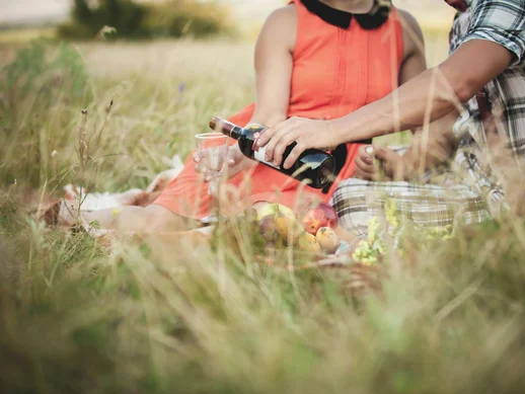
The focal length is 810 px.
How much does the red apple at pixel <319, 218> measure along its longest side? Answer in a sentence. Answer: In real life, the red apple at pixel <319, 218> is about 0.07 m long.
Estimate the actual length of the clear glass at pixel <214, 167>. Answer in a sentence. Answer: In the real world, the longest dimension of the clear glass at pixel <214, 167> is about 0.19 m.
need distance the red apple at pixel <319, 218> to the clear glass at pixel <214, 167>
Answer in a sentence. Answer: From the red apple at pixel <319, 218> to the clear glass at pixel <214, 167> it is 0.25 m.
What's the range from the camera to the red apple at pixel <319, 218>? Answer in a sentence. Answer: The z-distance from the camera to the red apple at pixel <319, 218> is 1.73 m.
